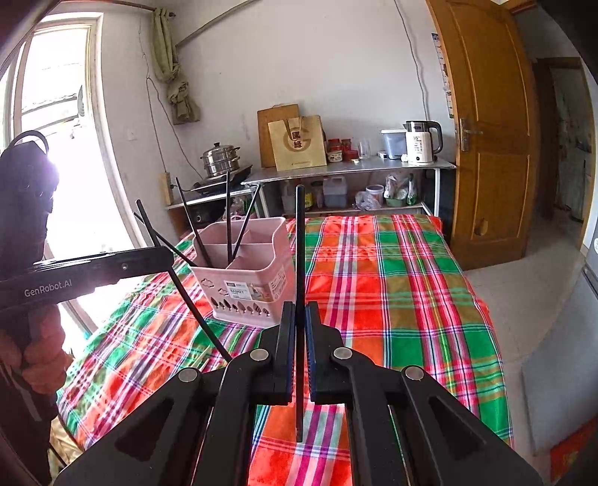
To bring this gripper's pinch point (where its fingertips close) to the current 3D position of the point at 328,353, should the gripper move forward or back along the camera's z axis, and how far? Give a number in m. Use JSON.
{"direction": "back", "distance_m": 0.047}

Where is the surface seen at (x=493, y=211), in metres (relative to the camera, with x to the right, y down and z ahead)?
(1.240, -0.247, 1.043)

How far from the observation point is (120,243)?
1.283 m

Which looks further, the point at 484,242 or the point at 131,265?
the point at 484,242

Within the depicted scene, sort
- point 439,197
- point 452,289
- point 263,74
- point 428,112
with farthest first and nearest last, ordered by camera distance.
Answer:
point 263,74 > point 428,112 > point 439,197 > point 452,289

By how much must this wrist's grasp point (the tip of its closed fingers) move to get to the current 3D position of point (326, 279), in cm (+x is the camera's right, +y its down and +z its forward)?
(5.2, 1.5, 28.4)

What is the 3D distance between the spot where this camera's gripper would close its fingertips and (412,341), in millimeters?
218

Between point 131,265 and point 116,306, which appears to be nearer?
point 131,265

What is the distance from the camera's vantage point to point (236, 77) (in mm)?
1324

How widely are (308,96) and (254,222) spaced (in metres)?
1.419

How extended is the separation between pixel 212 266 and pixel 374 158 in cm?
129.5

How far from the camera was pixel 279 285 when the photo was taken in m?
0.318

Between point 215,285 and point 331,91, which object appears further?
point 331,91

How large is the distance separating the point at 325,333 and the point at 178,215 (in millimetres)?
1751

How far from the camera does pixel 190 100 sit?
1435mm

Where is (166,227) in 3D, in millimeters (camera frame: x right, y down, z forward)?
(-942, -171, 1467)

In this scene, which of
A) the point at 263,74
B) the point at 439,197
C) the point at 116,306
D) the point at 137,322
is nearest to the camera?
the point at 137,322

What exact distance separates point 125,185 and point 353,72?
5.455 ft

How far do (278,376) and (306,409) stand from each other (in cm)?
19.9

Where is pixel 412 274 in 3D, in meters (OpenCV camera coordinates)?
(0.207, 0.043, 0.376)

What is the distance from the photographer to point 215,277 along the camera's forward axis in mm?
319

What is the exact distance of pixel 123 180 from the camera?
108.7cm

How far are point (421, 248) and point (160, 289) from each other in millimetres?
604

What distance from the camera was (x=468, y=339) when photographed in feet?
0.751

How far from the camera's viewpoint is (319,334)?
9.3cm

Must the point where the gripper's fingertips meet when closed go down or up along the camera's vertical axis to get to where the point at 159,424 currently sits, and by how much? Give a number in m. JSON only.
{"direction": "down", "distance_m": 0.017}

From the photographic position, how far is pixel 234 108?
1458mm
